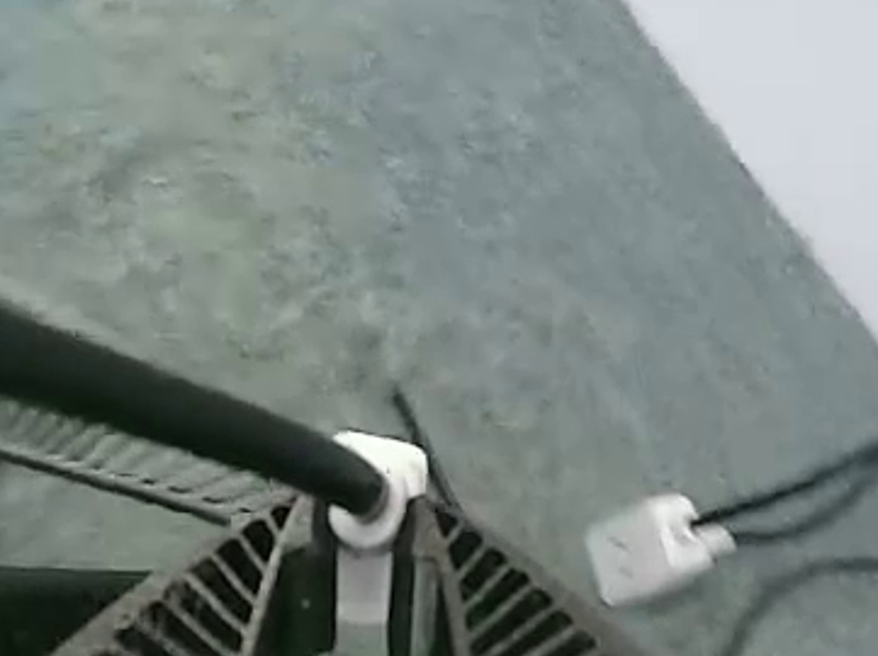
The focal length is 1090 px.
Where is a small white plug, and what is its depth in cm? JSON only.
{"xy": [650, 550], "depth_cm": 39.9}
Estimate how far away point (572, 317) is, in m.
0.484
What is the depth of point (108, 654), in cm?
9.0
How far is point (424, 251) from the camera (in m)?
0.468
